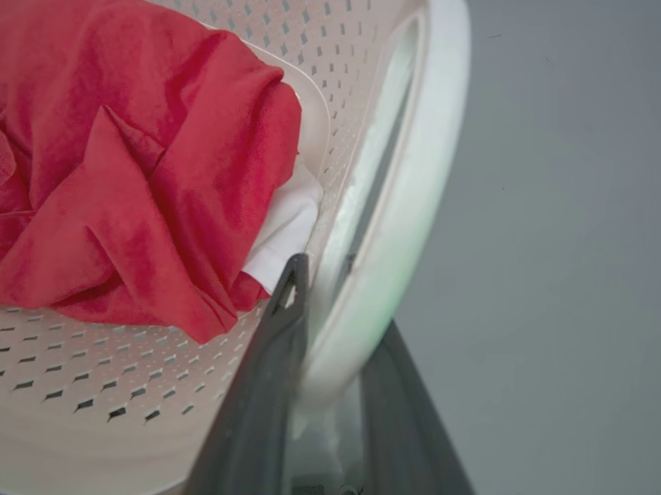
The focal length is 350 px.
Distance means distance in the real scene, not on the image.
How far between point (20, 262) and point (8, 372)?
0.064 m

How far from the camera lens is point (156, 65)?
215 millimetres

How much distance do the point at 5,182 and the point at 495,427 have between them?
0.375 m

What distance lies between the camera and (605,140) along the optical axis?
0.319 meters

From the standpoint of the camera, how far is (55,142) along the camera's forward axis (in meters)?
0.198

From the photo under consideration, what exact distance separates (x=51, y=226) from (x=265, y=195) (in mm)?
123

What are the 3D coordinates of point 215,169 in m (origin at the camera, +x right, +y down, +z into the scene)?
(-0.073, -0.050, 0.218)

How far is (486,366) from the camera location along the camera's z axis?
0.281 metres

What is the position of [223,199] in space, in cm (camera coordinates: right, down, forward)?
(-6.9, -3.1, 22.2)

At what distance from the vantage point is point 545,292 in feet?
0.958

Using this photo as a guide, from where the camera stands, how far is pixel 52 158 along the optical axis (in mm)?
197

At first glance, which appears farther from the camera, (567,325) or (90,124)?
(567,325)

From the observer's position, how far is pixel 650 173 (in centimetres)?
31.4

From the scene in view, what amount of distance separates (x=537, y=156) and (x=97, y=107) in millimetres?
343

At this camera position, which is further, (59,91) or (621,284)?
(621,284)

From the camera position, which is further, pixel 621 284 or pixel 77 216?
pixel 621 284

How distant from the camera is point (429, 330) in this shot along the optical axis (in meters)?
0.280

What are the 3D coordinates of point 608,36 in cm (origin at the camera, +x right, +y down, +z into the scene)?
(27.0, -20.5, 33.0)

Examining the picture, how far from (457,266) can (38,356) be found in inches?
11.09

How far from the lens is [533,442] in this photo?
0.911ft

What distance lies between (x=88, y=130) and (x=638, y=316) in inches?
17.38
